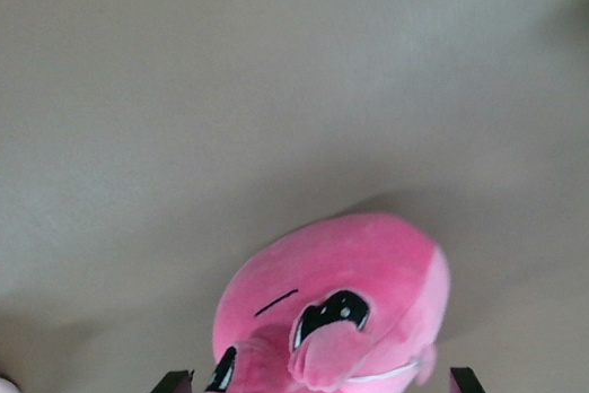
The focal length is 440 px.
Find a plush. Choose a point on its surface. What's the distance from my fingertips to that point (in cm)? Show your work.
Where the fingertips would meet: pixel (321, 376), depth ~ 16.4 cm
Plush: pixel (328, 320), depth ~ 22.2 cm
Ahead = object depth - fingertip depth = 22.2 - 16.4 = 5.8 cm
Right of the fingertips ~ 0.0 cm
Down from the fingertips ~ -0.8 cm
Total distance = sqrt(ahead**2 + right**2 + down**2) = sqrt(5.8**2 + 0.0**2 + (-0.8)**2) = 5.9 cm
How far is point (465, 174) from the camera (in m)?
0.37
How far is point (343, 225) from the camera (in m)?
0.33
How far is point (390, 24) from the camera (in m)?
0.35
